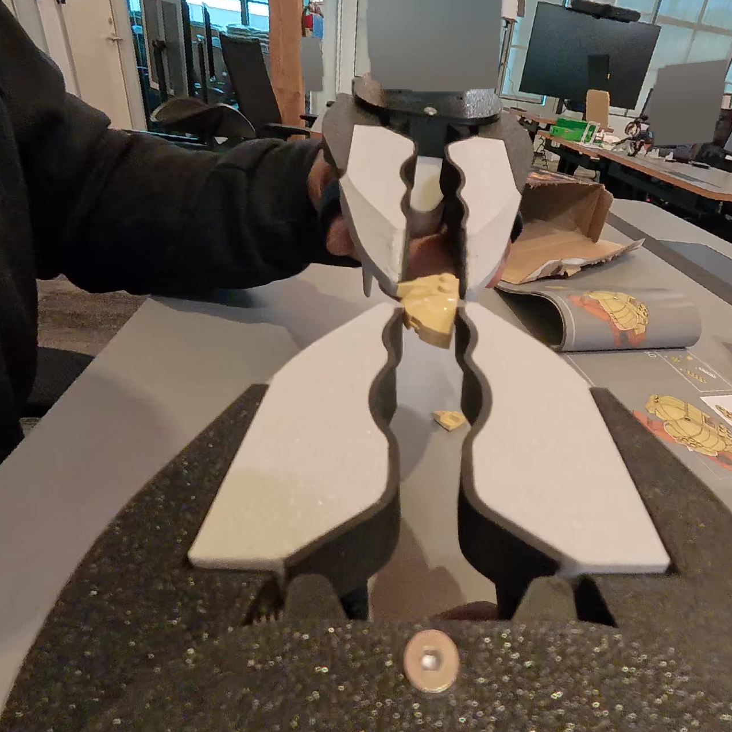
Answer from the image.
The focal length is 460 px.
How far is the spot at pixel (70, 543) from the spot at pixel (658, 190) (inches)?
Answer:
Roughly 123.0in.
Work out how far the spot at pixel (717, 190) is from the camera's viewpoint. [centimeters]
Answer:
Roughly 199.0cm.
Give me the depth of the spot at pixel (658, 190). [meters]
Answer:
Roughly 2.455m.
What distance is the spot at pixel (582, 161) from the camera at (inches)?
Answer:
Roughly 131.2in.
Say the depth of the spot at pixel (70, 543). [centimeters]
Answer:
Roughly 20.5cm.
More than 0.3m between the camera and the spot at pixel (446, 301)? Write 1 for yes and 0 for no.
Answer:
0
